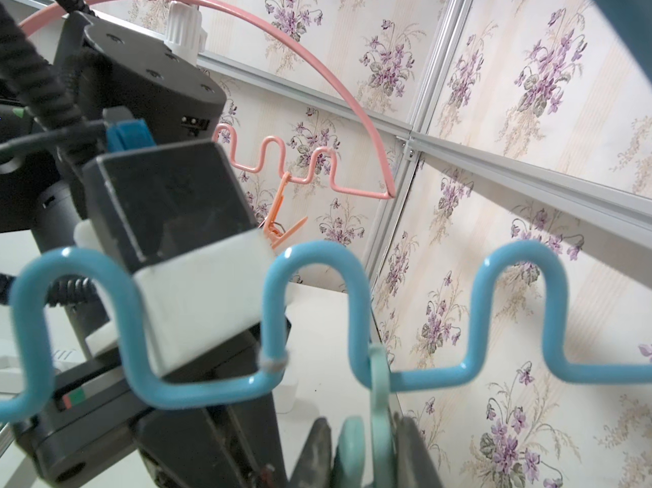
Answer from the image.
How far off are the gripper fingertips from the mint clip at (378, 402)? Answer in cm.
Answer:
2.3 cm
